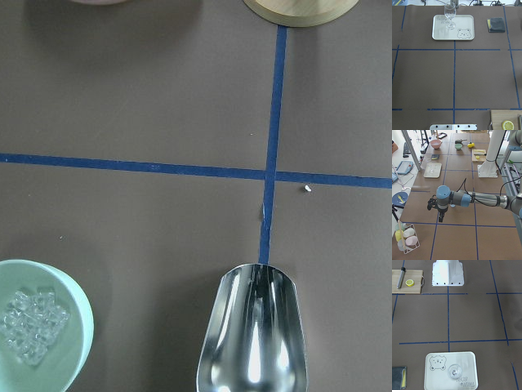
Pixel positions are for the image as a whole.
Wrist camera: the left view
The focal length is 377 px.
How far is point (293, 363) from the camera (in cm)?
34.3
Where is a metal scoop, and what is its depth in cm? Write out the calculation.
Location: (252, 335)
Edge pixels: (207, 328), (301, 328)
Span in the image = 301 - 207 = 94 px
Real span ≈ 8.8 cm
Depth = focal length * real span / span in the image = 377 * 8.8 / 94 = 35.3 cm
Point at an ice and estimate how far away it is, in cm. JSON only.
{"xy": [27, 322], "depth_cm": 38.3}
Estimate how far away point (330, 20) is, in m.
0.392
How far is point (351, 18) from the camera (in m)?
0.392
